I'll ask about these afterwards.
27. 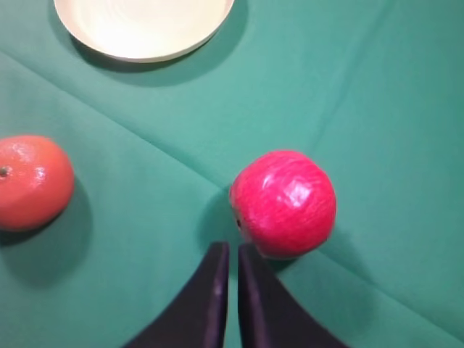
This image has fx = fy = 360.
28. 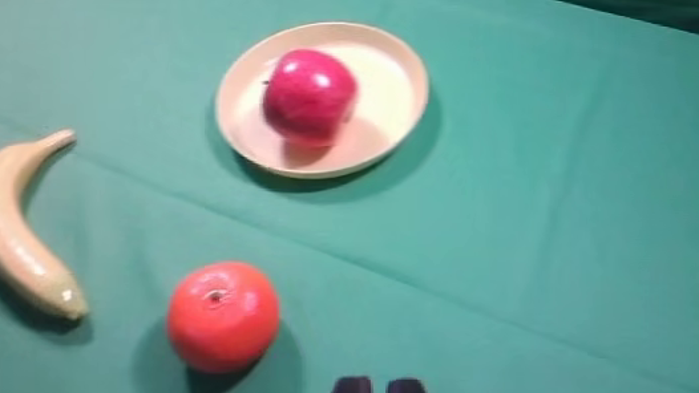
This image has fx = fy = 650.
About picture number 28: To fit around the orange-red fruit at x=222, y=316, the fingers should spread 0.071 m.
